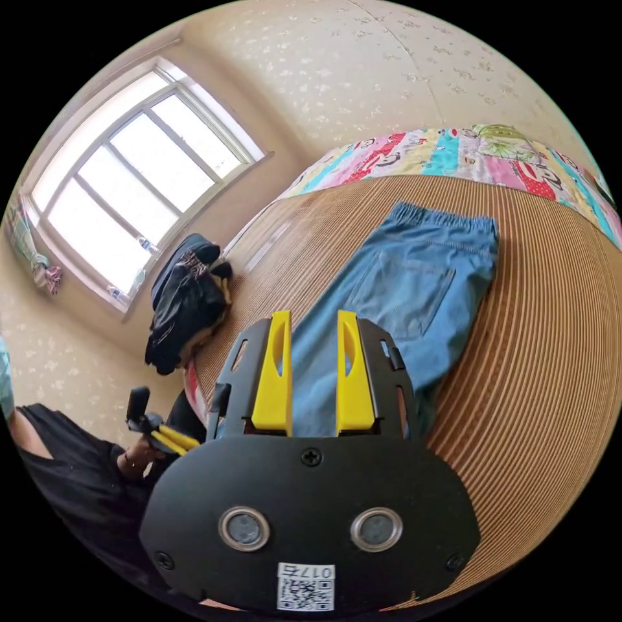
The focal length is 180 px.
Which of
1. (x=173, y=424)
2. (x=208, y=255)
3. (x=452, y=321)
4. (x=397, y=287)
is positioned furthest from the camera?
(x=208, y=255)

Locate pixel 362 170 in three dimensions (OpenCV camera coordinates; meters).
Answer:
(0.211, -0.614, 0.595)

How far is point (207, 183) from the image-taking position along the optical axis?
1176 millimetres

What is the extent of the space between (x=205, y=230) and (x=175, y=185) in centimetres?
54.8

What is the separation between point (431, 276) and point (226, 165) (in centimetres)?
192.6

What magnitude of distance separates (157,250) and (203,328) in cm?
119.2

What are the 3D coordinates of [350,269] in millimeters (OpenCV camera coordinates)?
(73, -94, 334)

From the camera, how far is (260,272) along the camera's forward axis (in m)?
0.545

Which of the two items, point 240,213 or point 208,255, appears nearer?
point 208,255

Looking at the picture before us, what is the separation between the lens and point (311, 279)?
390 millimetres

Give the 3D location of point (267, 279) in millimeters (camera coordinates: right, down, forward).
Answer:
(-126, -110, 498)

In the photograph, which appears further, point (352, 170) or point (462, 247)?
point (352, 170)

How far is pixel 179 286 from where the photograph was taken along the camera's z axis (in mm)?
443

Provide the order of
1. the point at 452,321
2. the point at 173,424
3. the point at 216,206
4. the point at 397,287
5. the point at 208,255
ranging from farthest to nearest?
the point at 216,206 > the point at 208,255 > the point at 173,424 > the point at 397,287 > the point at 452,321

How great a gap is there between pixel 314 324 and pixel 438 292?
20.2 cm

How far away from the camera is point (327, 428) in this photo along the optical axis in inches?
8.18

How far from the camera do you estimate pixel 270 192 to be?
4.440ft

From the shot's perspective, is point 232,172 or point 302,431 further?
point 232,172

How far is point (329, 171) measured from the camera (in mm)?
804

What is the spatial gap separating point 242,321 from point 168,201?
1490mm

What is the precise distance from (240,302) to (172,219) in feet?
4.446

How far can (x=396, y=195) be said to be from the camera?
39.0 centimetres

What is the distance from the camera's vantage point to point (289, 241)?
54.8 centimetres
